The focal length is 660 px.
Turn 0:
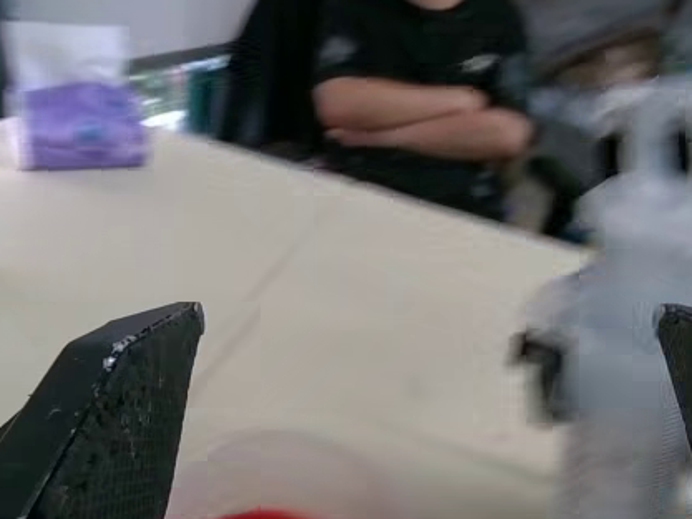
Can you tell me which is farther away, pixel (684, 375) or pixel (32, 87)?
Pixel (32, 87).

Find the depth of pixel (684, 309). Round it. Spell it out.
Four inches.

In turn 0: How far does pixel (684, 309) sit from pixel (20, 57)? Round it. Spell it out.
Twenty-six inches.

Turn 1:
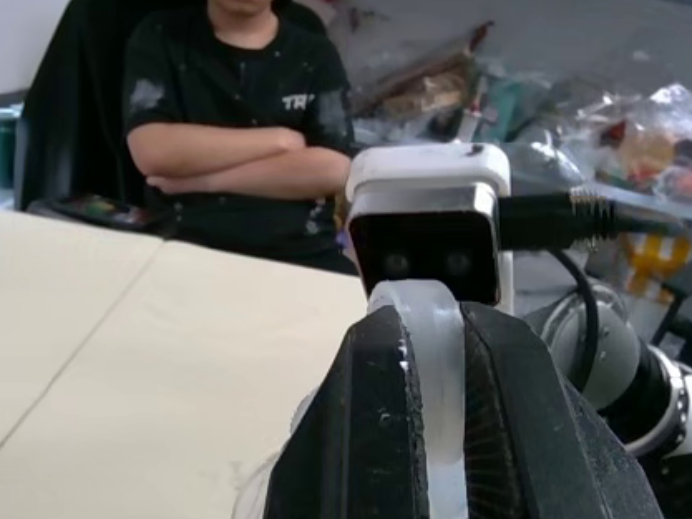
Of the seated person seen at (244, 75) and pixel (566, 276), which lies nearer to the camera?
Pixel (566, 276).

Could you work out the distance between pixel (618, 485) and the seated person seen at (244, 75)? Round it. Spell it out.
Forty-three inches.

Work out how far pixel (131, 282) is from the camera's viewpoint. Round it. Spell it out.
Twenty-three inches.

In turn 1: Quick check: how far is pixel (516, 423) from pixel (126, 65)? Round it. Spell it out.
Forty-four inches.

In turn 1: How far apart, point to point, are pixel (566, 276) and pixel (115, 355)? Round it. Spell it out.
Fourteen inches.

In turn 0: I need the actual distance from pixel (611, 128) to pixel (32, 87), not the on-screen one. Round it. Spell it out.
Twenty-three inches.

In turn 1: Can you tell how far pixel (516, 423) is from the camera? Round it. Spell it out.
Three inches.

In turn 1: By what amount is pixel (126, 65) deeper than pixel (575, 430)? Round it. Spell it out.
Forty inches.

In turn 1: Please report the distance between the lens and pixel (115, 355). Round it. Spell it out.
Nineteen inches.

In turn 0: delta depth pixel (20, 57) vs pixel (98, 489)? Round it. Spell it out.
Twenty-two inches.

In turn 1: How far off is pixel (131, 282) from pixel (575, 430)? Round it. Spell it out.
Twenty-three inches.

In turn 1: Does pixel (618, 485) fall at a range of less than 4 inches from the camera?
Yes.

